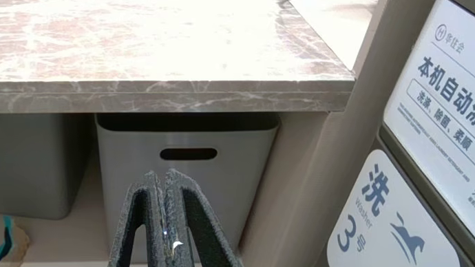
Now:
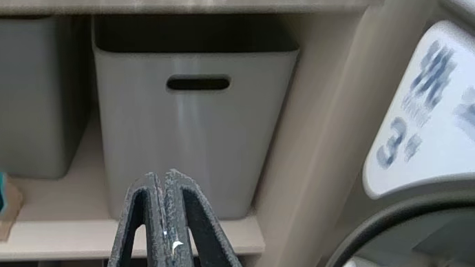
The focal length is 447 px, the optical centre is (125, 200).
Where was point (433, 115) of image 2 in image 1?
[374, 224]
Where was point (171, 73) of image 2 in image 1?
[165, 146]
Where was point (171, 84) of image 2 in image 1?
[164, 154]
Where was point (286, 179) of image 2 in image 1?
[266, 235]
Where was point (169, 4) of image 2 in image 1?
[161, 111]
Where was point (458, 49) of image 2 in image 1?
[390, 178]
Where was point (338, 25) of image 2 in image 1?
[308, 118]
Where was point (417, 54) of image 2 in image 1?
[365, 167]
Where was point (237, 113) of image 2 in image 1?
[223, 178]
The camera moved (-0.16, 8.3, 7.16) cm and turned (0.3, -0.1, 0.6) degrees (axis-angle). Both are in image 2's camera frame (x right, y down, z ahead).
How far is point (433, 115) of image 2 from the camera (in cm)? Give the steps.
Same point in image 1: (374, 224)
Lens distortion: too large to triangulate
Estimated depth ≈ 32.6 cm
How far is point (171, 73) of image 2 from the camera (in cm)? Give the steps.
Same point in image 1: (165, 146)
Lens distortion: small
Without the rotation = (165, 146) rotated by (-0.3, 0.1, -0.6) degrees = (165, 148)
Disparity in y = 148 − 73 = 75 px
Pixels from centre = 148 − 200 = -52 px
Depth = (focal length × move down − pixels from centre × move ahead) ÷ disparity = (447 × 8.3 − (-52) × 7.16) ÷ 75 = (3710.1 − (-372.32)) ÷ 75 = 4082.42 ÷ 75 = 54.4 cm
